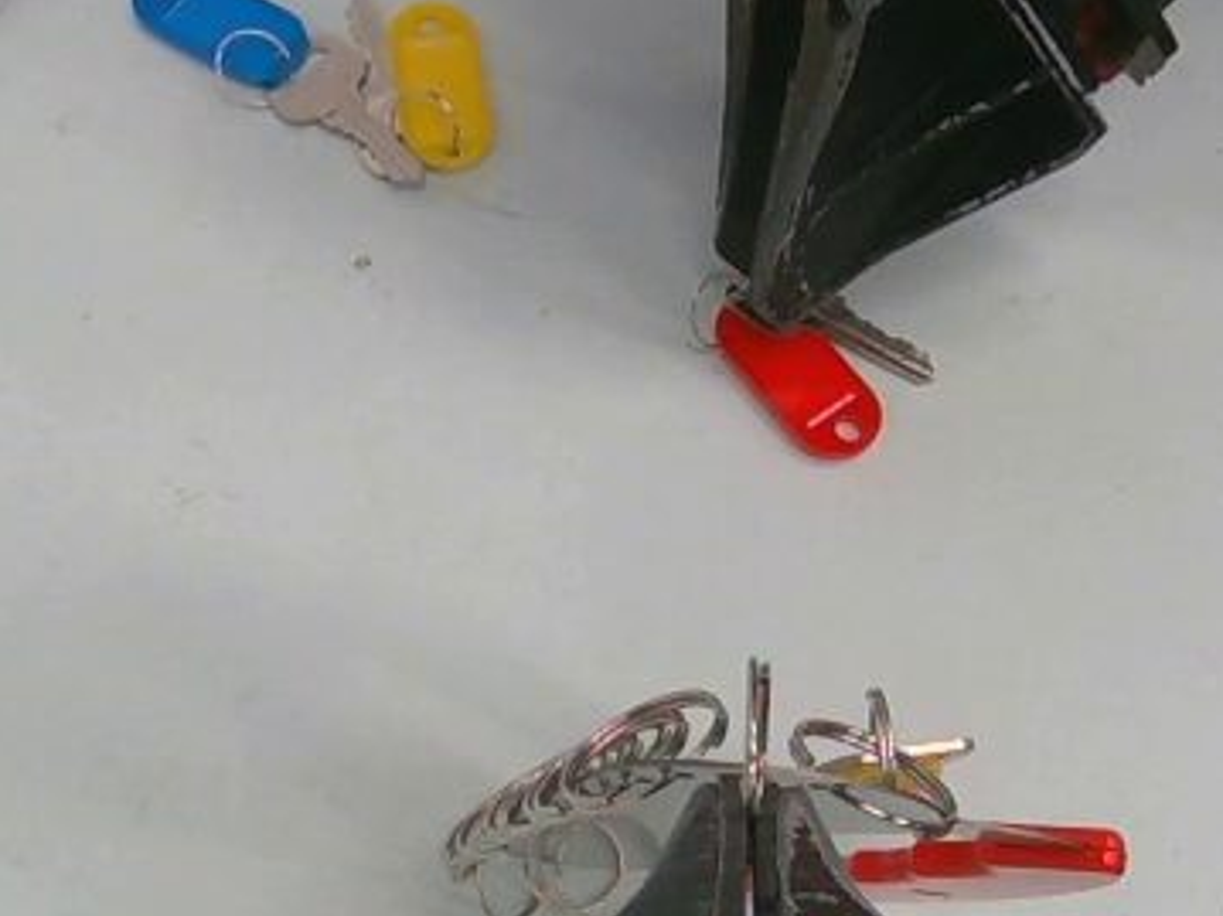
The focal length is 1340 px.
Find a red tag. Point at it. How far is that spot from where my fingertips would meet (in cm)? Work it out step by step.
Where the fingertips would meet: pixel (748, 815), depth ≈ 14.9 cm
Red tag: pixel (795, 372), depth ≈ 30.8 cm
Forward = object depth − fingertip depth = 30.8 − 14.9 = 15.9 cm
Right of the fingertips ≈ 0.9 cm
Down from the fingertips ≈ -8.3 cm
Distance = √(forward² + right² + down²) = √(15.9² + 0.9² + (-8.3)²) = 18.0 cm
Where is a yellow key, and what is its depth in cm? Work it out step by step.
Pixel: (447, 120)
Edge pixels: (401, 91), (485, 79)
Size in the image = √((485 − 401)² + (91 − 79)²) = 85 px
Actual size ≈ 2.0 cm
Depth = focal length × actual size / size in the image = 1340 × 2.0 / 85 = 31.5 cm
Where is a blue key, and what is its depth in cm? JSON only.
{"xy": [233, 32], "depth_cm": 32.5}
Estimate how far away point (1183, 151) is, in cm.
32.8
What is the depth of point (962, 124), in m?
0.263
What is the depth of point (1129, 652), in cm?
30.0
